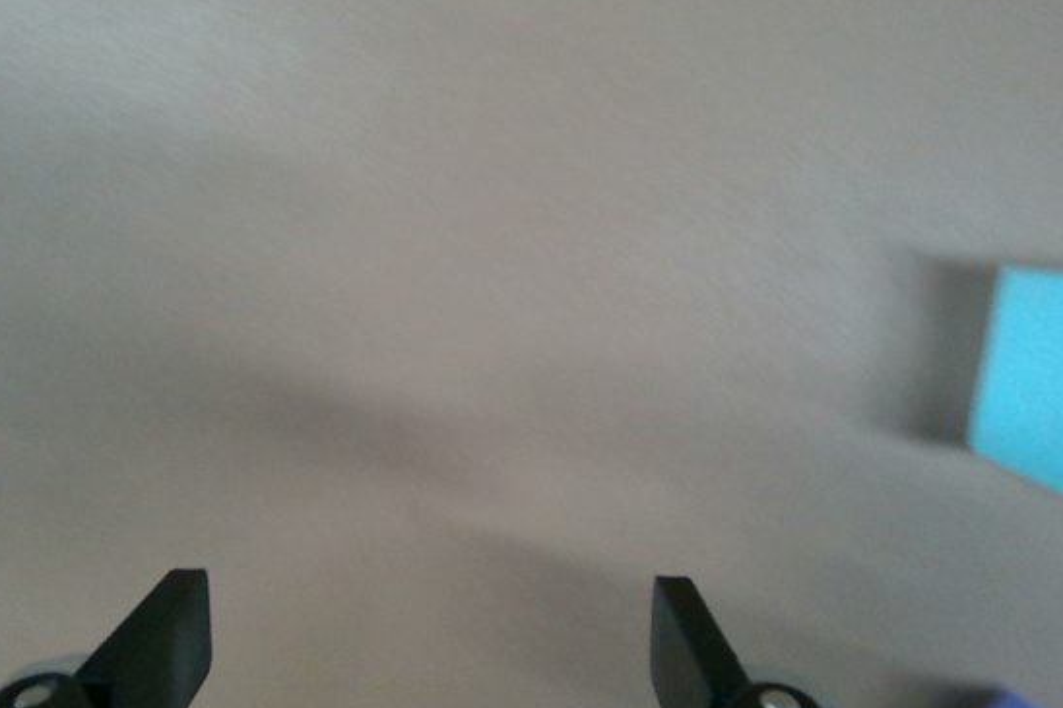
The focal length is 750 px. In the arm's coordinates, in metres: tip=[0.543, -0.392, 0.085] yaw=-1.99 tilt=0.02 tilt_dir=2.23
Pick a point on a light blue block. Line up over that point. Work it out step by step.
Light blue block: pixel (1034, 385)
Where the gripper would land: (451, 484)
Error right in the picture ≈ 0.176 m
Error up in the picture ≈ 0.036 m
Picture right, in the arm's axes = (cos(yaw), sin(yaw)) = (cos(-1.99), sin(-1.99)) = (-0.407, -0.913)
Picture up, in the arm's axes = (-sin(yaw), cos(yaw)) = (0.913, -0.407)
Move = error right × picture right + error up × picture up = 0.176 × (-0.407, -0.913) + 0.036 × (0.913, -0.407) = (-0.039, -0.175) m
Target = tip + move = (0.543, -0.392) + (-0.039, -0.175) = (0.504, -0.567) m
Length of the move = √((-0.039)² + (-0.175)²) = 0.179 m
Lined up to begin with (within 0.02 m)? 0.179 ≥ 0.02, so no
